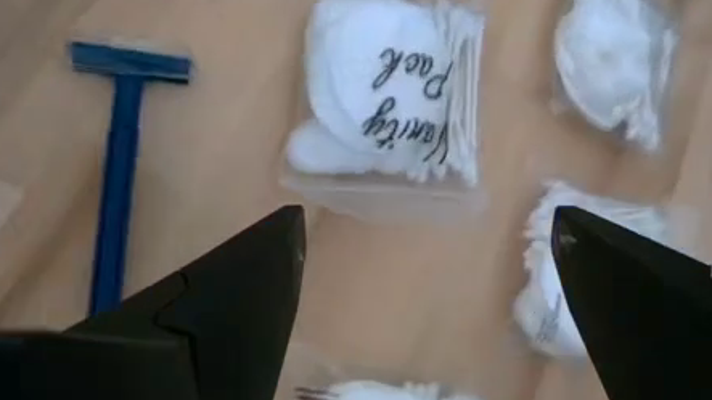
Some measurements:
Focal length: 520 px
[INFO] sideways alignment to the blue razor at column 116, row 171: 102 mm to the left
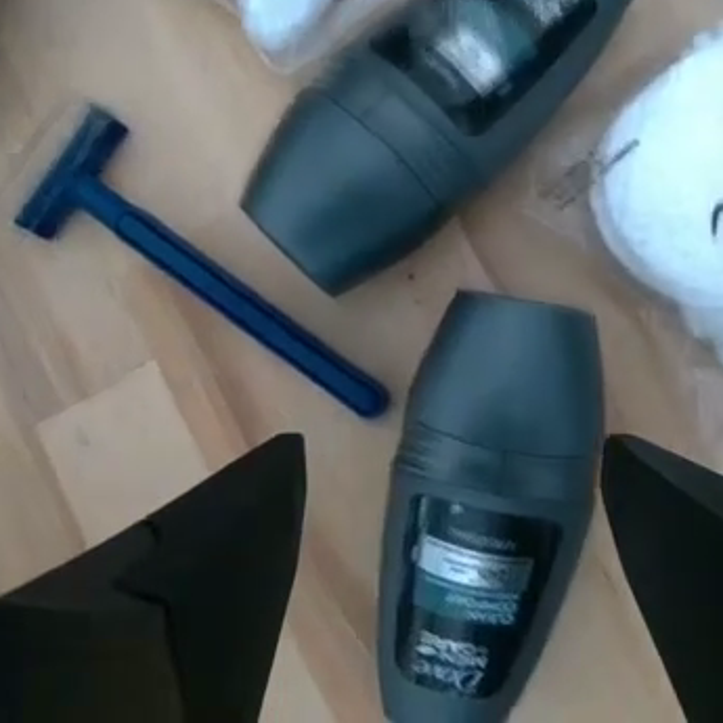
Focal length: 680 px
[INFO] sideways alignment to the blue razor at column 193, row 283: 64 mm to the left
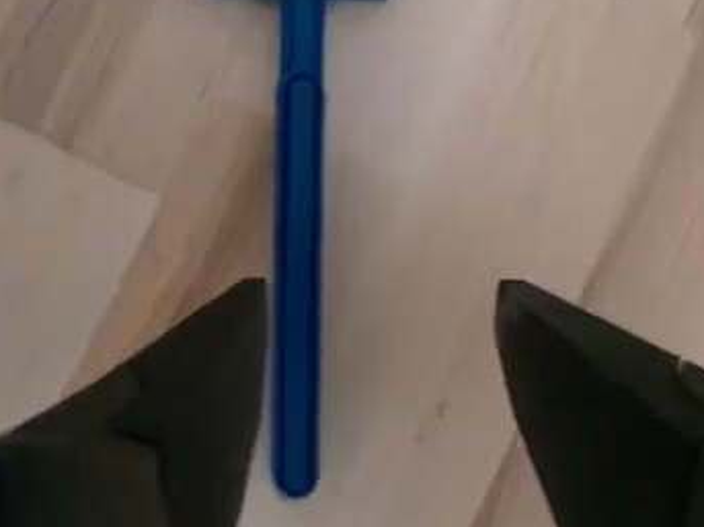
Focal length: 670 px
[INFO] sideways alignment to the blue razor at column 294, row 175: 16 mm to the left
